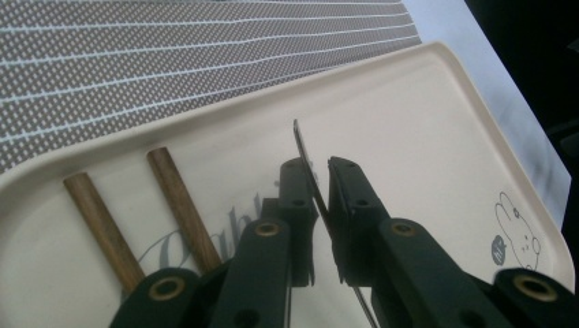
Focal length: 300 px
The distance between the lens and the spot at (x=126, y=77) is 11.8cm.
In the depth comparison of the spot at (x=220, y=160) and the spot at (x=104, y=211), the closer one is the spot at (x=104, y=211).
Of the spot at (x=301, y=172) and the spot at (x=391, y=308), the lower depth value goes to the spot at (x=391, y=308).
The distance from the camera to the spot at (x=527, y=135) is 40.1cm.
